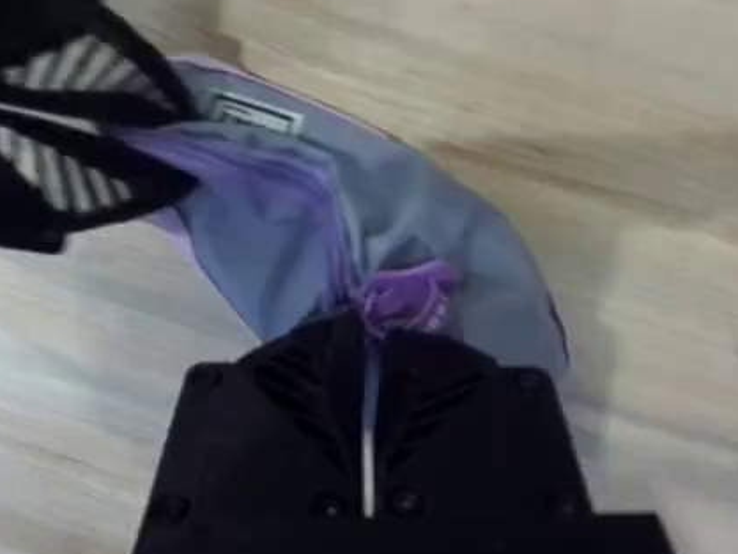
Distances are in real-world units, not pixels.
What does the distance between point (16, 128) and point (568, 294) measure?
22.5 centimetres

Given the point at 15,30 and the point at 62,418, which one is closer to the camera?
the point at 15,30

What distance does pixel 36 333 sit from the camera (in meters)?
0.327

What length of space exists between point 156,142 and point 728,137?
0.230m

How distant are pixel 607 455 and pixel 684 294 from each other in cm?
8.1

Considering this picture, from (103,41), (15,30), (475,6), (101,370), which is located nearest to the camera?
(15,30)

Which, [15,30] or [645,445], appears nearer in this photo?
[15,30]

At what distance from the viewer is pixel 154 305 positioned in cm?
31.7

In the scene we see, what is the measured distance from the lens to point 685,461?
0.296 meters

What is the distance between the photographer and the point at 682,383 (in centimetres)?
29.2

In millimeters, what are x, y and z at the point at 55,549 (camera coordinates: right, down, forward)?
(-168, 147, 344)

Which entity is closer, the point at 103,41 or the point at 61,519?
the point at 103,41

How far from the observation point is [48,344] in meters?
0.328

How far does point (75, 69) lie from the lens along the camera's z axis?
204 mm

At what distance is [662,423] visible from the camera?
295 millimetres

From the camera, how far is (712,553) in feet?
0.985

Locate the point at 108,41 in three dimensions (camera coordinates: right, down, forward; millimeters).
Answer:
(-82, -75, 204)

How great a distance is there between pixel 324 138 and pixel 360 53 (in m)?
0.065

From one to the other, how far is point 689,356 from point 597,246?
0.064 meters

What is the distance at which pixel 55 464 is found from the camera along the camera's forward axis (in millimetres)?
337

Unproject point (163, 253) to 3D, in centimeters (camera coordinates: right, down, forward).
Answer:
(-10.0, -1.1, 31.3)

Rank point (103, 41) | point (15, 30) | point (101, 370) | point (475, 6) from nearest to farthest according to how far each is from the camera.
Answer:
1. point (15, 30)
2. point (103, 41)
3. point (475, 6)
4. point (101, 370)

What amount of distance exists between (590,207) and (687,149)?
0.046 metres
